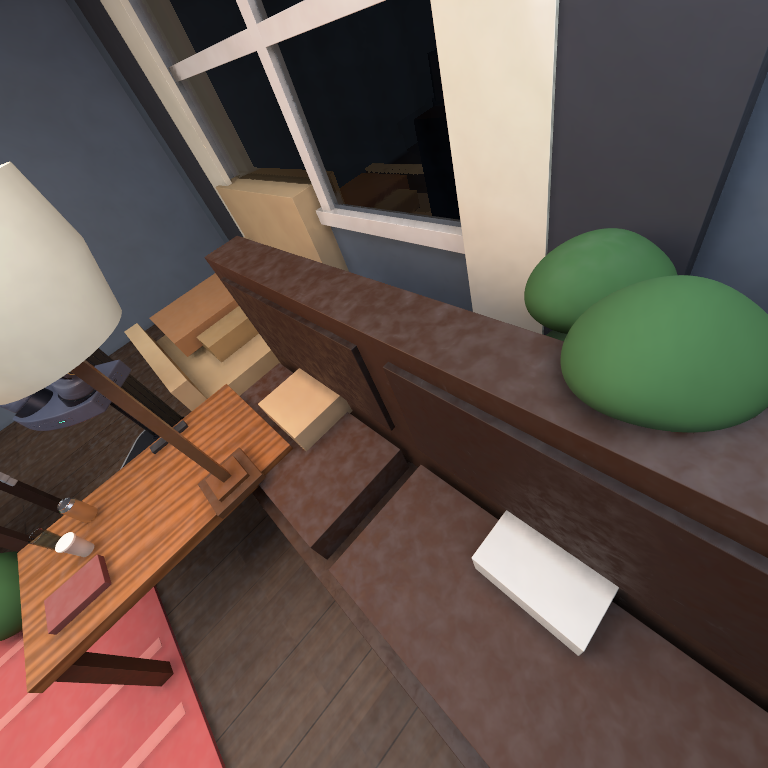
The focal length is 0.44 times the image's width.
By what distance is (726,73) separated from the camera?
624 millimetres

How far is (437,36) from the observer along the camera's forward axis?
894 millimetres

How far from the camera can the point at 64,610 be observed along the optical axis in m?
1.201

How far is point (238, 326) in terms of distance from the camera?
86.39 inches

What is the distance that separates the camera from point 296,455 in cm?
141.9

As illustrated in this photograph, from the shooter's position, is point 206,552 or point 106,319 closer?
point 106,319

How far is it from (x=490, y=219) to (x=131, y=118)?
361.1 centimetres

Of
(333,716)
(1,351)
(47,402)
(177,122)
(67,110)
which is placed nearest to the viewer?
(1,351)

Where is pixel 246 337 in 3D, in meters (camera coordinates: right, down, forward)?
(-0.865, -0.292, 2.259)

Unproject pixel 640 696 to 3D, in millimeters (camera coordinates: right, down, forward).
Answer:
(532, 649, 746)

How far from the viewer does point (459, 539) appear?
3.426 feet

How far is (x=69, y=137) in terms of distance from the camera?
9.441 feet

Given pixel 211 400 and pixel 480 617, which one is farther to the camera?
pixel 211 400

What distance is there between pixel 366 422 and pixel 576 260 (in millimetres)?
962

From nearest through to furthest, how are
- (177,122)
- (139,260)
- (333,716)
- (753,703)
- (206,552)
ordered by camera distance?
(753,703) < (333,716) < (206,552) < (177,122) < (139,260)

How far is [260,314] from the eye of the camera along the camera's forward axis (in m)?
1.386

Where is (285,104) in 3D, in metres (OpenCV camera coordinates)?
(-0.438, -1.243, 1.597)

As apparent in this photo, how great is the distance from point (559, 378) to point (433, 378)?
0.241 meters

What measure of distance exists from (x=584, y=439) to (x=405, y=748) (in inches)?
51.87

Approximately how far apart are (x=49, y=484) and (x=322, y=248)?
260.9cm

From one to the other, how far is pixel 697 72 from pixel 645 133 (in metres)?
0.113

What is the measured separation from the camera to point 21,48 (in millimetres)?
2554

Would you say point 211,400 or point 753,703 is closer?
point 753,703
